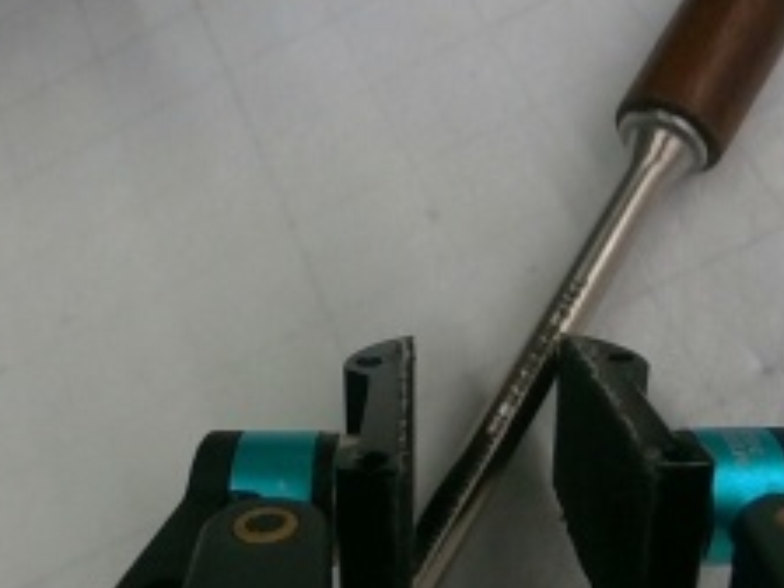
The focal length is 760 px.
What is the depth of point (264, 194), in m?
0.138
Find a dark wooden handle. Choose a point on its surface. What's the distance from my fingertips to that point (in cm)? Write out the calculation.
Where the fingertips would meet: pixel (470, 417), depth ≈ 11.2 cm
Dark wooden handle: pixel (722, 43), depth ≈ 11.0 cm
Forward = object depth - fingertip depth = 11.0 - 11.2 = -0.2 cm
Right of the fingertips ≈ 3.7 cm
Down from the fingertips ≈ -5.5 cm
Total distance = √(forward² + right² + down²) = √((-0.2)² + 3.7² + (-5.5)²) = 6.6 cm
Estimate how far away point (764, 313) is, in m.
0.112
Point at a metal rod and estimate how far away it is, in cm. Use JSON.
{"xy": [670, 152], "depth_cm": 11.1}
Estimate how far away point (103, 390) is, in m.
0.133
